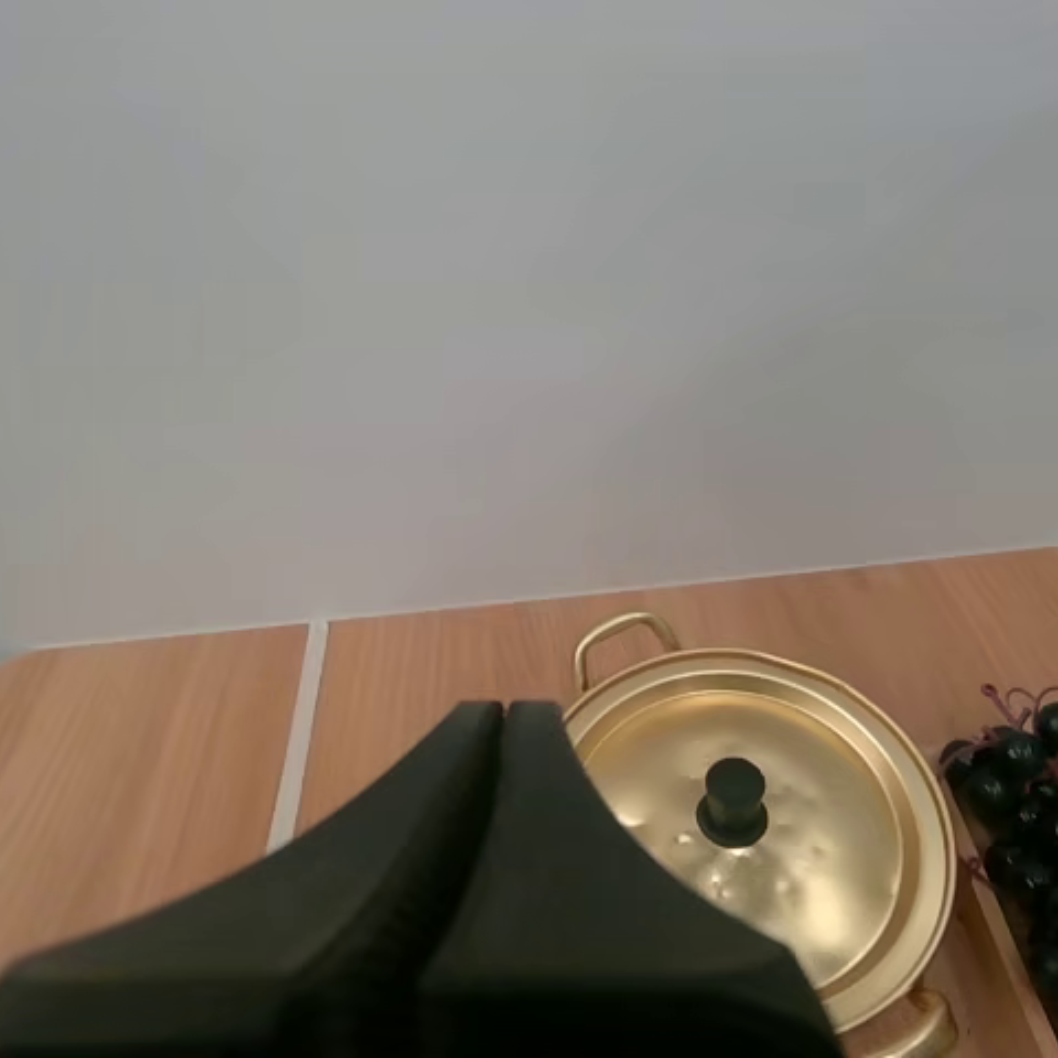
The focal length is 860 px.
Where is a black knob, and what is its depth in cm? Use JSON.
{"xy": [732, 816], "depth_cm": 32.1}
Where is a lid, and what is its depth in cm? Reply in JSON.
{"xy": [763, 781], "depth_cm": 32.5}
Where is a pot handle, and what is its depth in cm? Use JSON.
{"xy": [620, 622], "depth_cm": 39.9}
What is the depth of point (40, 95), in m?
0.322
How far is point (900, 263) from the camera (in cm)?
40.4
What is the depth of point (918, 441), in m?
0.479
